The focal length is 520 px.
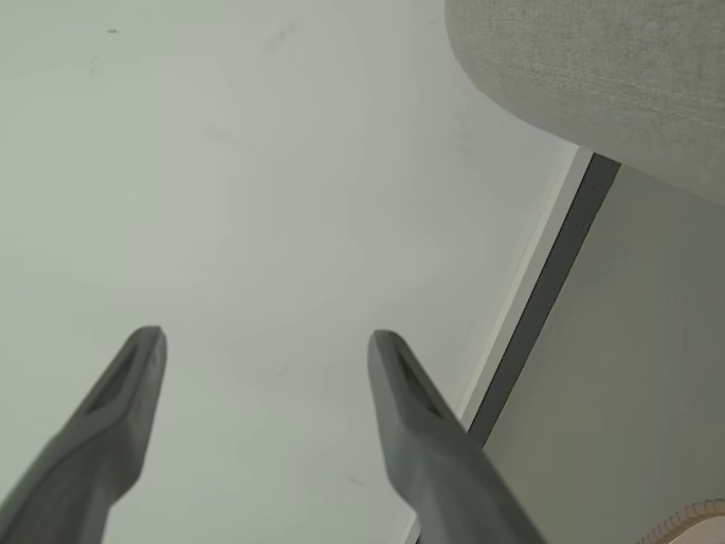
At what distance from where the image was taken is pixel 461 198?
2.180ft

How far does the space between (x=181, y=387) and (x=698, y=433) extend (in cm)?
60.3

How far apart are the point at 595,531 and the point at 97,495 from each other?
0.721m

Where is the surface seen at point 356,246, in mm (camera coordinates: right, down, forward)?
(-12, -32, 657)

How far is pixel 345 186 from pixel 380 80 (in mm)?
119

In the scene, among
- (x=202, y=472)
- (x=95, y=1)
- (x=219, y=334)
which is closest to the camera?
(x=95, y=1)

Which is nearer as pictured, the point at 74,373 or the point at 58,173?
the point at 58,173

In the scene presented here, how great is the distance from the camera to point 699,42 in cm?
20.6

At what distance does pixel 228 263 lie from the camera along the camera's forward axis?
0.624 m

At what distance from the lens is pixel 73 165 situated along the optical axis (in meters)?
0.528

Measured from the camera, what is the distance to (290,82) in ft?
1.812

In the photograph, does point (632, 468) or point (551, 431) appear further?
point (551, 431)

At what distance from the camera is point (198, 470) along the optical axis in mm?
767

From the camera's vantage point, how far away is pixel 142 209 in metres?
0.568

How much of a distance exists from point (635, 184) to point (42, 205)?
692 mm

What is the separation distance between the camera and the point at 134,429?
0.259 ft

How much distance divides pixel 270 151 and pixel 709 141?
17.14 inches

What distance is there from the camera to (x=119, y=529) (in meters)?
0.786

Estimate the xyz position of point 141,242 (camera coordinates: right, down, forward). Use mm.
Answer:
(-265, -36, 586)

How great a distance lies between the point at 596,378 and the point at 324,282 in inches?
14.22

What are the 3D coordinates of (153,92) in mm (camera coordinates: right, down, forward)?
(-218, -188, 520)

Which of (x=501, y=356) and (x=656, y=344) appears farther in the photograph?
(x=501, y=356)

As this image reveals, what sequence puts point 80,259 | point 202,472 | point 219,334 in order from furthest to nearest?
point 202,472 → point 219,334 → point 80,259
